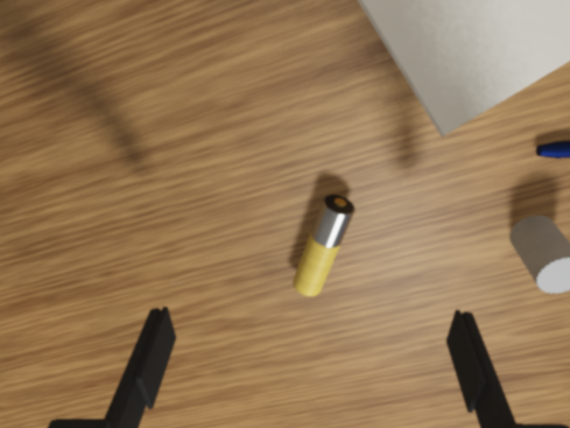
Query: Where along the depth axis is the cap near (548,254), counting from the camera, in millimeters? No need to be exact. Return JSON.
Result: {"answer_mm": 158}
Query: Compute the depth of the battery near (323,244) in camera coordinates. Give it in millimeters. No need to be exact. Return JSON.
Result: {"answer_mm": 174}
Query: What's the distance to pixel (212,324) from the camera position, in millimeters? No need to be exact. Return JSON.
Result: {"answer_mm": 231}
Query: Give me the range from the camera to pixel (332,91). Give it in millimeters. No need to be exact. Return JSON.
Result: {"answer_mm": 149}
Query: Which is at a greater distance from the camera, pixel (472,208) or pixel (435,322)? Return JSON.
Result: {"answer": "pixel (435,322)"}
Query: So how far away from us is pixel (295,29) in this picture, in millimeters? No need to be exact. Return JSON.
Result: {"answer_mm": 137}
